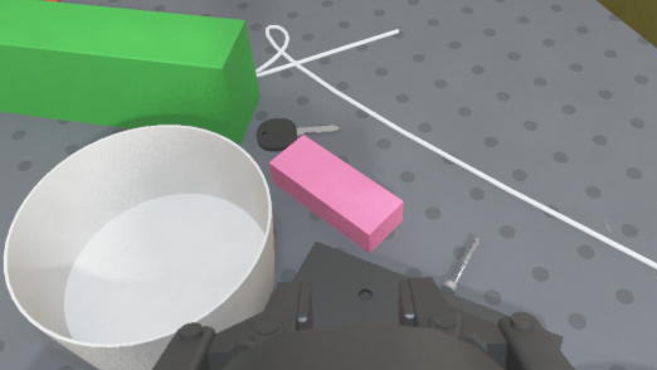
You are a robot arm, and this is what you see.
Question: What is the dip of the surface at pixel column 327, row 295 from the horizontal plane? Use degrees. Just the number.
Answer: 0

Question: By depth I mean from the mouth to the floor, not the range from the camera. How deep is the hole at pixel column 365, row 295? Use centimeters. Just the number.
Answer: 0.3

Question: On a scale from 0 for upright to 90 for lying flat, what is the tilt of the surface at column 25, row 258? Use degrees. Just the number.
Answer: 5

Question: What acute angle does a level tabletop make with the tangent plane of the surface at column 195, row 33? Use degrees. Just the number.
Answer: 0

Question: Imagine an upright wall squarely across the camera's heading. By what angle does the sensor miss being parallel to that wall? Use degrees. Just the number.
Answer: 52

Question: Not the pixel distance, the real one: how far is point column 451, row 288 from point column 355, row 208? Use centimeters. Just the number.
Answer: 7.0

